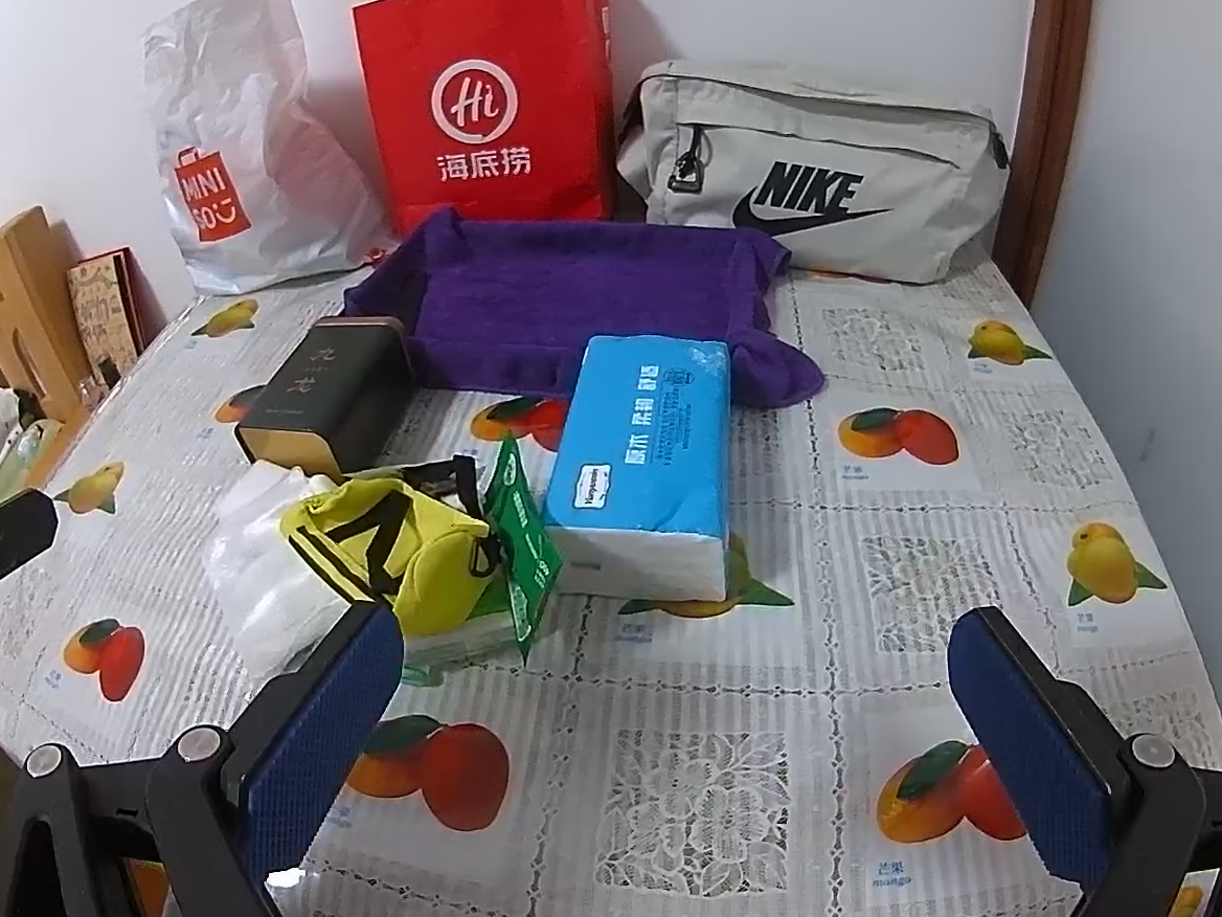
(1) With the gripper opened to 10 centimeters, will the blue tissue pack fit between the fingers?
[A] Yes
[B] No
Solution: A
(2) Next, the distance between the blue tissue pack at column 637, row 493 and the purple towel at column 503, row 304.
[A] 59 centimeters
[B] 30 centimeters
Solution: B
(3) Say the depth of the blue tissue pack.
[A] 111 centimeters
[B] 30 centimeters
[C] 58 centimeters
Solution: B
